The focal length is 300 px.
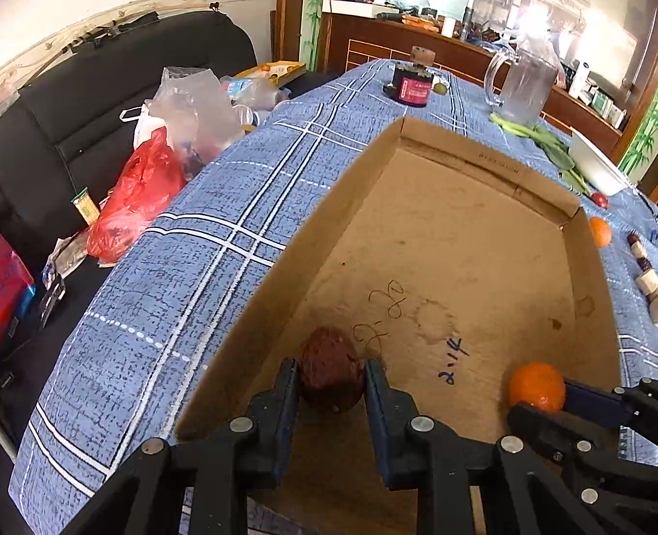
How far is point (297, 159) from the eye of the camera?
0.777 feet

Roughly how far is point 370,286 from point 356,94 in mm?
294

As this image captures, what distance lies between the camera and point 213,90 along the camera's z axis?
0.57 m

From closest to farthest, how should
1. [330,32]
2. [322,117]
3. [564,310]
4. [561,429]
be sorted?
[561,429] < [564,310] < [322,117] < [330,32]

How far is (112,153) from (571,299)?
1010 millimetres

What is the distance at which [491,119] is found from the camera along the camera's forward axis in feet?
1.29

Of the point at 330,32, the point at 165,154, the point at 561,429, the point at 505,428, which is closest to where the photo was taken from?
the point at 561,429

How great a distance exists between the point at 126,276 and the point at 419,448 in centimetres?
17.2

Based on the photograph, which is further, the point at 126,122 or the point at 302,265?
the point at 126,122

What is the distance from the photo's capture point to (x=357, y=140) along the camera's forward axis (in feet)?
0.90

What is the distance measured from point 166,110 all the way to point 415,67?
0.51 metres

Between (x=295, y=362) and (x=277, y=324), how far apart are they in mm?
32

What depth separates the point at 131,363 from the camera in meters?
0.12

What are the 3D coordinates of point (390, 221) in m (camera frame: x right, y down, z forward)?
(0.043, -0.033, 0.205)

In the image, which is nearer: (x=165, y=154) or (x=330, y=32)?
(x=165, y=154)

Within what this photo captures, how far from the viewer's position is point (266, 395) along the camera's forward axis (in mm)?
91

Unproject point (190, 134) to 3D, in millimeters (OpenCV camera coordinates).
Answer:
(-301, -296, 558)

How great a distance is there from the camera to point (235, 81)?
2.562ft

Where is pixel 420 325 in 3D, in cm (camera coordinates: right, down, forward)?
(5.0, 3.1, 15.5)

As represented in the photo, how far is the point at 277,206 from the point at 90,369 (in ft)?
0.51

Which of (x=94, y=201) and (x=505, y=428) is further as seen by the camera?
(x=94, y=201)

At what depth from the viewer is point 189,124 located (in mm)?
544

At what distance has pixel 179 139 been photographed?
57.1 cm
